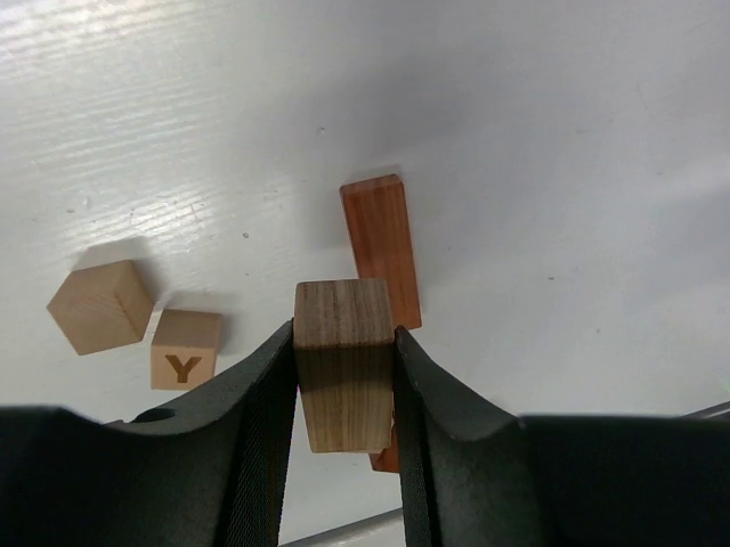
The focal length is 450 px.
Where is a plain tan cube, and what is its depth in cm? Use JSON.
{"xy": [99, 307], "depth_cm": 19.8}
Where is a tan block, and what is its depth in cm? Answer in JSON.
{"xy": [343, 327], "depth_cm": 13.1}
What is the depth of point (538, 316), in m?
0.290
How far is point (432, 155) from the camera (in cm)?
21.9
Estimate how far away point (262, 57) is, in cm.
18.3
